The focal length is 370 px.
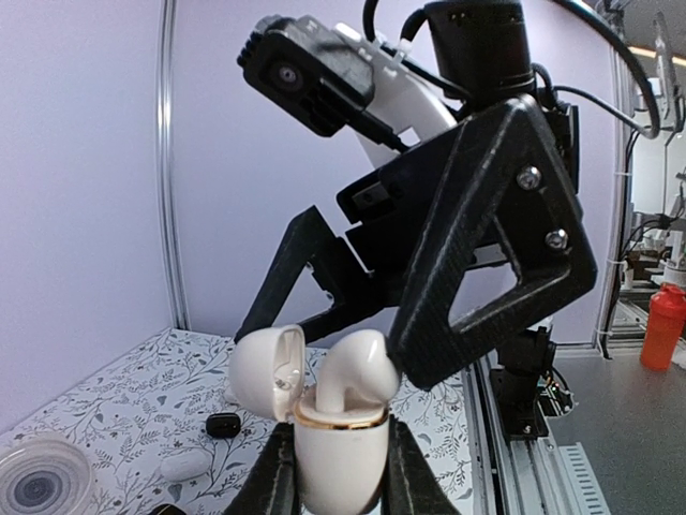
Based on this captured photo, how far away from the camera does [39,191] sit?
0.485m

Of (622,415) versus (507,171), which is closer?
(507,171)

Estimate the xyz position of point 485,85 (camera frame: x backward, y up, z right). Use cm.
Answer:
(-16.8, 8.8, 7.6)

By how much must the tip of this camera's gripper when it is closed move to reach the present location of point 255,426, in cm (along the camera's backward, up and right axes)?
(-40.7, -21.1, -12.7)

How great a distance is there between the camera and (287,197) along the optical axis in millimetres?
767

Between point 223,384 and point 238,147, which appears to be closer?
point 223,384

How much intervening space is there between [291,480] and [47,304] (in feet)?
2.243

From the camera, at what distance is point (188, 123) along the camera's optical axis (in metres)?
0.788

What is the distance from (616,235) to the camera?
603mm

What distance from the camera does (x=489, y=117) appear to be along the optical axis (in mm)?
96

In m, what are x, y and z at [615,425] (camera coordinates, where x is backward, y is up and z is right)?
(-0.412, -0.269, 0.430)

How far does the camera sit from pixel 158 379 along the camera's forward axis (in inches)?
24.30

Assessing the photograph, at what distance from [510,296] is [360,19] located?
2.419 ft

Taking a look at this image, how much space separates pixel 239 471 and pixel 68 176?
0.588 m

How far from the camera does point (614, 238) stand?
609mm

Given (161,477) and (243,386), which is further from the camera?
(161,477)

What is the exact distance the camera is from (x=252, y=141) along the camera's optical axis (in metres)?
0.758

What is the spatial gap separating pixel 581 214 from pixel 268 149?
72.4 cm

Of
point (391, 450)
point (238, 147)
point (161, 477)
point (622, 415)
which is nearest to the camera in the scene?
point (391, 450)

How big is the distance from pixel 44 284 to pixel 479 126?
70.4cm

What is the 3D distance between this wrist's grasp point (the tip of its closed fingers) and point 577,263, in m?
0.087

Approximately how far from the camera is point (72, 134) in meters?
0.544

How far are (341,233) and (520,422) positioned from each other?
19.31 inches

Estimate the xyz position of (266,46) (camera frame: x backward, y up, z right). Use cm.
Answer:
(-12.0, 7.7, -2.7)

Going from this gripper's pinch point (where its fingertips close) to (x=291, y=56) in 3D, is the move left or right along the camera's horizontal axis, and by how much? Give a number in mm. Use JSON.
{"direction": "left", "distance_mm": 18}

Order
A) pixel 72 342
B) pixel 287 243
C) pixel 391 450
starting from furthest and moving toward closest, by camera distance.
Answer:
pixel 72 342 > pixel 287 243 > pixel 391 450

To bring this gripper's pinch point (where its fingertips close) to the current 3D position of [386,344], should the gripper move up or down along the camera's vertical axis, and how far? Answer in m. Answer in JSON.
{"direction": "up", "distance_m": 0.032}
